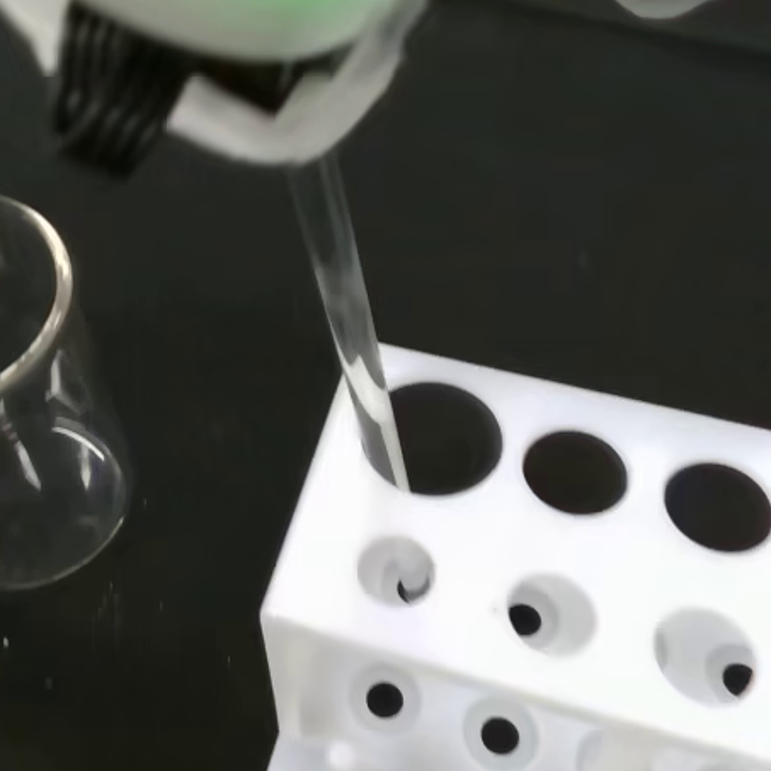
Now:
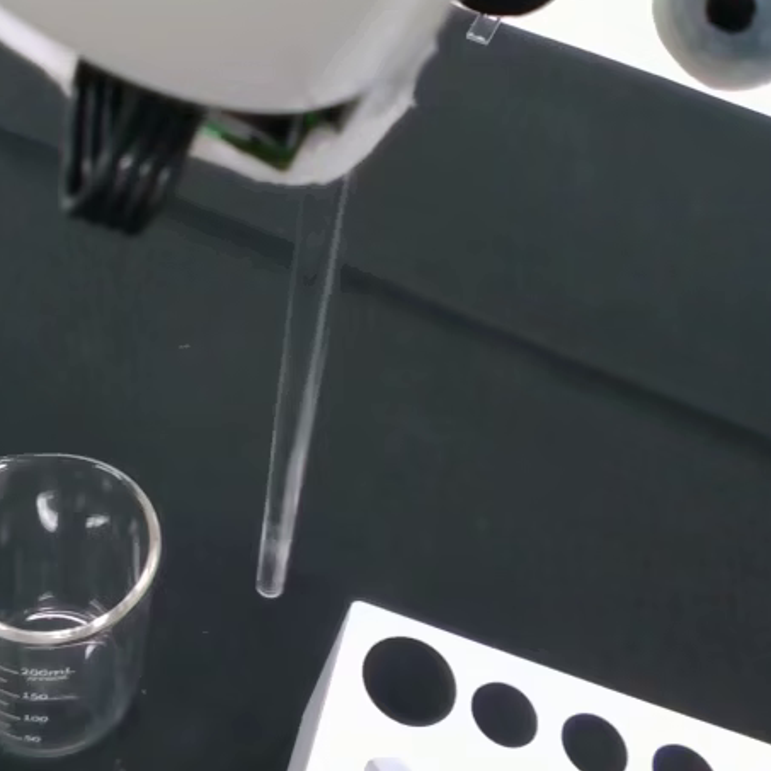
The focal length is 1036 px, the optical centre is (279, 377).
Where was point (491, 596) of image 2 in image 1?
[597, 350]
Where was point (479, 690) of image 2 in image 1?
[538, 441]
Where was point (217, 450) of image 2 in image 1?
[233, 215]
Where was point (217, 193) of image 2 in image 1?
out of view
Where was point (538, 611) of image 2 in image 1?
[665, 363]
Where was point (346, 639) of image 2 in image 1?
[345, 393]
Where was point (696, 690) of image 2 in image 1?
out of view
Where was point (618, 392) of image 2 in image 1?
out of view
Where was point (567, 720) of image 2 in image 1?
[676, 472]
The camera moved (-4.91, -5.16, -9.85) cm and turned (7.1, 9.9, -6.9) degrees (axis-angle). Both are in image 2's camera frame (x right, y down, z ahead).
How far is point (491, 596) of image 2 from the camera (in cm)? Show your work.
Match in image 1: (597, 350)
Lens distortion: small
Corrected for the turn = (597, 350) rotated by (-7.1, -9.9, 6.9) degrees = (404, 504)
Parallax in y = 504 − 596 = -92 px
Pixels from centre = 504 − 377 = 127 px
Depth = (focal length × move down − pixels from centre × move ahead) / parallax = (1036 × (-5.16) − 127 × (-9.85)) / (-92) = (-5345.76 − (-1250.95)) / (-92) = -4094.81 / (-92) = 44.5 cm
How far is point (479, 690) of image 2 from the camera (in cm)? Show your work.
Match in image 1: (538, 441)
Lens distortion: small
Corrected for the turn = (538, 441) rotated by (-7.1, -9.9, 6.9) degrees = (340, 588)
Parallax in x = 340 − 479 = -139 px
Pixels from centre = 340 − 279 = 61 px
Depth = (focal length × move right − pixels from centre × move ahead) / parallax = (1036 × (-4.91) − 61 × (-9.85)) / (-139) = (-5086.76 − (-600.85)) / (-139) = -4485.91 / (-139) = 32.3 cm
